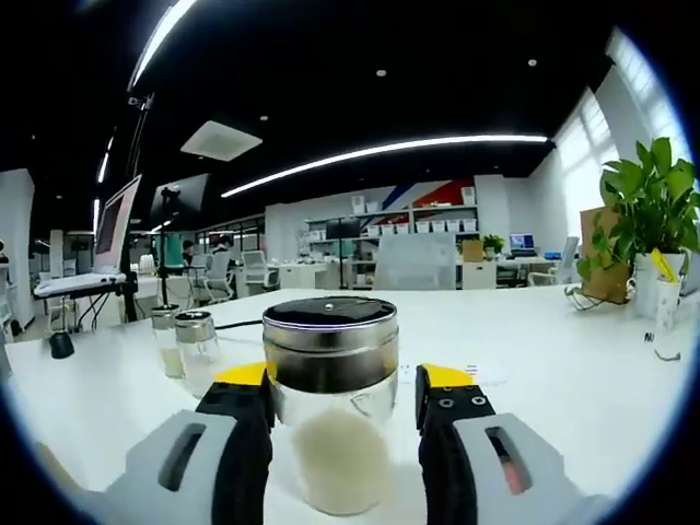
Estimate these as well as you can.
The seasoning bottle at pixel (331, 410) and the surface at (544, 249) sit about 480 centimetres from each other.
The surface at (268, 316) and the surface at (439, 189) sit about 524 centimetres from each other.
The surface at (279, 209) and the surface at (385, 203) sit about 249 centimetres from each other.
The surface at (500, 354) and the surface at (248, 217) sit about 566 centimetres from each other.
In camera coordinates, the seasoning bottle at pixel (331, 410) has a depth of 8 centimetres.
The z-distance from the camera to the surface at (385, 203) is 519 centimetres.
